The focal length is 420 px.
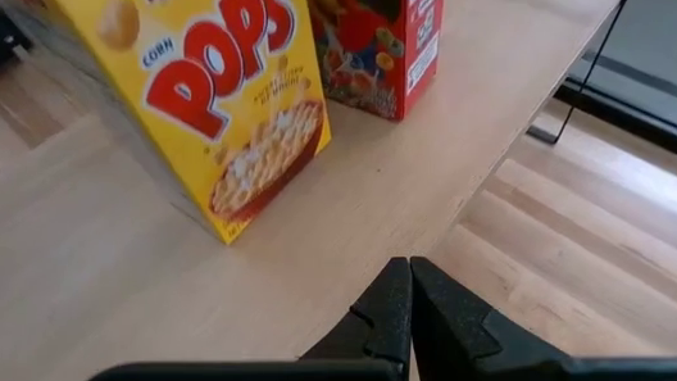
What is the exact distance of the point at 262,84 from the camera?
0.492ft

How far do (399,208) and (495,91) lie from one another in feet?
0.297

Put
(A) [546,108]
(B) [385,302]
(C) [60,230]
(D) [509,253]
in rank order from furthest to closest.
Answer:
(A) [546,108] > (D) [509,253] > (C) [60,230] > (B) [385,302]

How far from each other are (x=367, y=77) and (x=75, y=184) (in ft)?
0.497

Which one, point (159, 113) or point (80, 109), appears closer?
point (159, 113)

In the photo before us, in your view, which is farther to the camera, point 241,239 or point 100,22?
point 241,239

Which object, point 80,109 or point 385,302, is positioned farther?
point 80,109

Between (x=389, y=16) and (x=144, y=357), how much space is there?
0.534 feet

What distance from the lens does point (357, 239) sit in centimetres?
17.6

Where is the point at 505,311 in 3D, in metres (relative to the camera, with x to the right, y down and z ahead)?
(0.123, 0.088, 0.293)

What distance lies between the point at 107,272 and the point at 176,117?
9.1cm

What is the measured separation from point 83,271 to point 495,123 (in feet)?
0.655

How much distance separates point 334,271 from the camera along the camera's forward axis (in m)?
0.169

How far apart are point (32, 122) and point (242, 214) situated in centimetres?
40.3

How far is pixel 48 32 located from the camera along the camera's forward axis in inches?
4.54

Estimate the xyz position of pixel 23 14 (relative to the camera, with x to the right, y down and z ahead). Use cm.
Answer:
(-8.6, -4.8, 12.2)

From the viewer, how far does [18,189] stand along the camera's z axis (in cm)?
21.3

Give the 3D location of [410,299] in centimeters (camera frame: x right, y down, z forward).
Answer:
(1.4, 2.1, 7.8)

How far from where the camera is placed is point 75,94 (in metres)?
0.478

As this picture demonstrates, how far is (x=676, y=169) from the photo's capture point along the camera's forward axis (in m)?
0.343

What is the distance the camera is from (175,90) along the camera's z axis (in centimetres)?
12.4

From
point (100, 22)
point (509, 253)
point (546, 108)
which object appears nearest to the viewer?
point (100, 22)

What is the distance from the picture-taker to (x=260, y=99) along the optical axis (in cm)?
15.3
